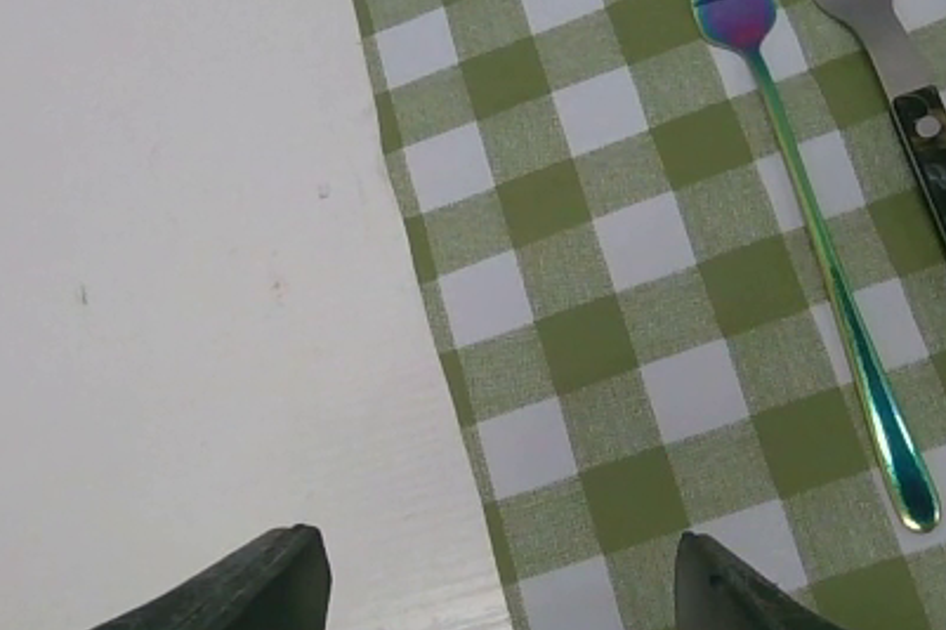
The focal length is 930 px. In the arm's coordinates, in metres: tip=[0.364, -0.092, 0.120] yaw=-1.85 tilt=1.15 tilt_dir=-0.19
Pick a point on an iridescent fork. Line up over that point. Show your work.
Iridescent fork: at (732, 3)
Where the gripper would land: (596, 600)
Offset right in the image ≈ 0.045 m
Offset up in the image ≈ 0.180 m
Image right, in the arm's axes = (cos(yaw), sin(yaw)) = (cos(-1.85), sin(-1.85)) = (-0.276, -0.961)
Image up, in the arm's axes = (-sin(yaw), cos(yaw)) = (0.961, -0.276)
Move = offset right × image right + offset up × image up = 0.045 × (-0.276, -0.961) + 0.180 × (0.961, -0.276) = (0.161, -0.093) m
New position = tip + move = (0.364, -0.092) + (0.161, -0.093) = (0.525, -0.185) m
Distance to move = √(0.161² + (-0.093)²) = 0.186 m
Lined up before moving (within 0.02 m)? 0.186 ≥ 0.02, so no
